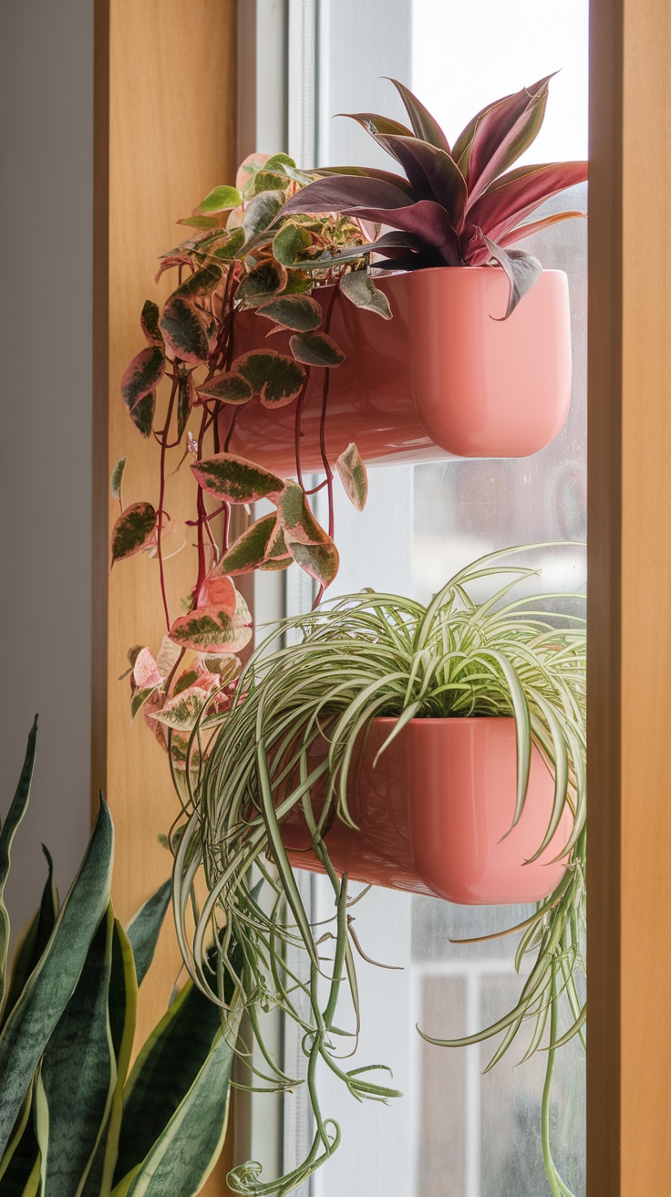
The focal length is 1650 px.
Checking: how far is the glossy coral planter located at column 426, row 375 from my camera right now? Don't use digits. one hundred seven centimetres
how far away is the burgundy pointed leaf located at column 345, row 195 from the camera in this shot
Don't use digits. one hundred nine centimetres
